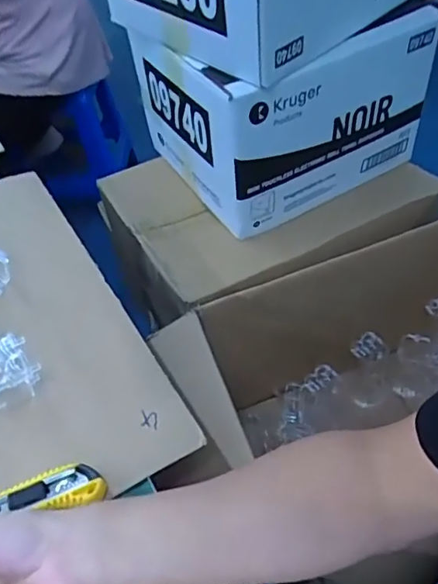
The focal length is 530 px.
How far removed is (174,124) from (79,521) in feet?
2.233

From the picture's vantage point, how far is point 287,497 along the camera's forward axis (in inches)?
14.42

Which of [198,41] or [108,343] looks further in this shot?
[198,41]

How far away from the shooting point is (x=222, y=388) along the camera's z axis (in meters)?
0.660

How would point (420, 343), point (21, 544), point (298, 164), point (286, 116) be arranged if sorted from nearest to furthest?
1. point (21, 544)
2. point (286, 116)
3. point (298, 164)
4. point (420, 343)

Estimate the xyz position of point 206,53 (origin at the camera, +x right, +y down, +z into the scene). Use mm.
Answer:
(-16, -316, 701)

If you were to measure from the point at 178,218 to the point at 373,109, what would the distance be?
357mm

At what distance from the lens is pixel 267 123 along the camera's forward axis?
0.714m

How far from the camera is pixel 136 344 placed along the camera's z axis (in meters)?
0.539

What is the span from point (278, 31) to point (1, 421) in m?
0.653

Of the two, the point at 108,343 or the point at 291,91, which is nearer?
the point at 108,343

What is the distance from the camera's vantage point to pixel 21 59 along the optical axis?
1465mm

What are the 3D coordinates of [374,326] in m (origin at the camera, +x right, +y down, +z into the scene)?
(0.278, 0.061, 0.948)

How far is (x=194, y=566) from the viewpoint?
34.5 centimetres

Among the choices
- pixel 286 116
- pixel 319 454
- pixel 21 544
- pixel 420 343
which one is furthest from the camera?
pixel 420 343

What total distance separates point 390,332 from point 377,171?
0.289 meters

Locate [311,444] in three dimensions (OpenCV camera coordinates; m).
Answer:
(0.069, 0.114, 0.401)

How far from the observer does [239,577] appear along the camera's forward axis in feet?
1.168

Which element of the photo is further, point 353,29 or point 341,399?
point 341,399

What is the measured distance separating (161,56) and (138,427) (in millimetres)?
569

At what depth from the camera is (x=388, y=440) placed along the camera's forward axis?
385mm

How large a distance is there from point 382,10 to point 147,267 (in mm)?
543

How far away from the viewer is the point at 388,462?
372 millimetres
